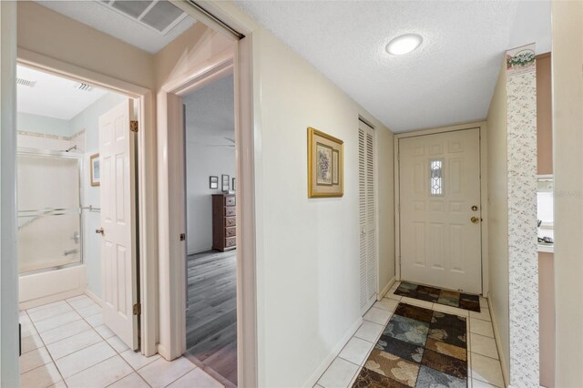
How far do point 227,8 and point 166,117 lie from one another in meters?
1.04

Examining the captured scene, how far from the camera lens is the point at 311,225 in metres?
1.69

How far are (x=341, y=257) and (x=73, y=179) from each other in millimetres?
3671

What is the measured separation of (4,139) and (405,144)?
378cm

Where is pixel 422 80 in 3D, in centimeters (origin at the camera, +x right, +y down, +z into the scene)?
(101, -88, 193)

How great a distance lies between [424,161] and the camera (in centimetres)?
339

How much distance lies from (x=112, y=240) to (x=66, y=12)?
1681 mm

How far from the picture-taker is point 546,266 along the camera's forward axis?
1567 mm

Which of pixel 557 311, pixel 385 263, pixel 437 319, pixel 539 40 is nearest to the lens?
pixel 557 311

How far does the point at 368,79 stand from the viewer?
75.8 inches

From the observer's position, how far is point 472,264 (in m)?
3.11

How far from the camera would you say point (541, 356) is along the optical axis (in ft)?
5.15

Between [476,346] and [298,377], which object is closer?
[298,377]

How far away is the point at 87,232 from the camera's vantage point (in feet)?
10.3

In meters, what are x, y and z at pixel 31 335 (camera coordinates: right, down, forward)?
(-2.36, 1.29, 2.26)

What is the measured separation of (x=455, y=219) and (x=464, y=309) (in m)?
1.07

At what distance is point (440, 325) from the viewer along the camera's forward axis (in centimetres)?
240

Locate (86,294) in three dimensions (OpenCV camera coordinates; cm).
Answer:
(-261, 128, 317)

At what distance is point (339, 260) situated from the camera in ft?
6.75

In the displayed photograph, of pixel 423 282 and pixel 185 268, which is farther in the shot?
pixel 423 282

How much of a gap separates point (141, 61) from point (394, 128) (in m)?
2.93

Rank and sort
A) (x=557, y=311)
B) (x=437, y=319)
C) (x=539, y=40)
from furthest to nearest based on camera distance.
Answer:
1. (x=437, y=319)
2. (x=539, y=40)
3. (x=557, y=311)

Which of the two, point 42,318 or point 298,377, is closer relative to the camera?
point 298,377
